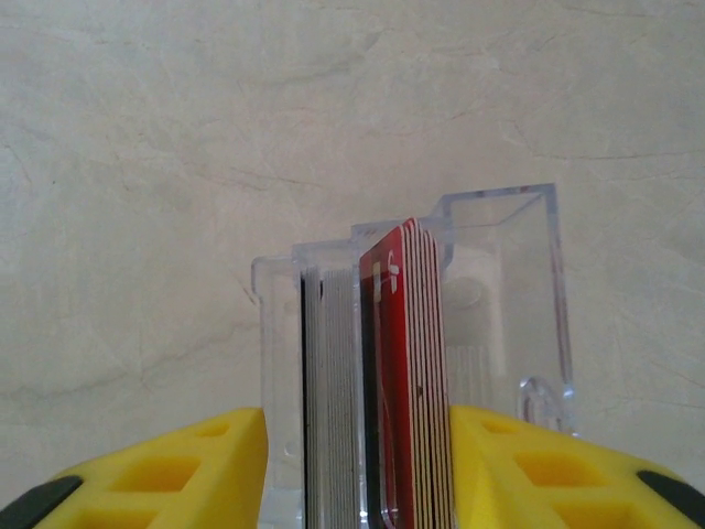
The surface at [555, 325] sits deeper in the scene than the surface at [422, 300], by 8.9 cm.
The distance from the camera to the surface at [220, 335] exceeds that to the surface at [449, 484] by 11.7 cm.
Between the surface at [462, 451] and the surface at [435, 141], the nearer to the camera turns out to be the surface at [462, 451].
